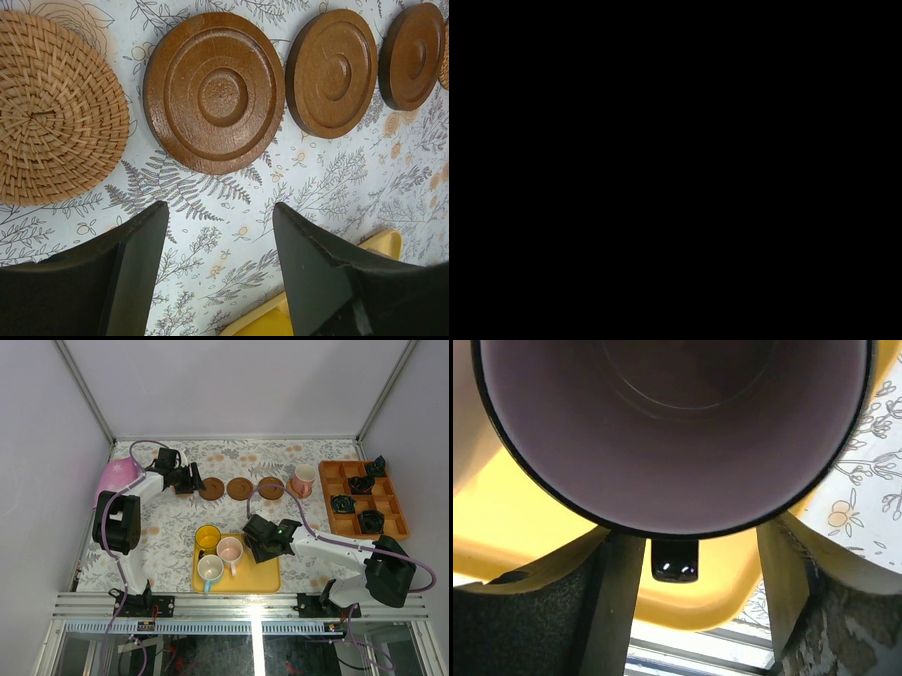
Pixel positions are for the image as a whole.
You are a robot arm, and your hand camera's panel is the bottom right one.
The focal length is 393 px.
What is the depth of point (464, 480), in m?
0.112
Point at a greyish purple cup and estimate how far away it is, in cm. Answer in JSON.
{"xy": [670, 362], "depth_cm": 15.2}
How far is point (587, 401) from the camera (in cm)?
11.5
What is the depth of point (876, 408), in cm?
18.4
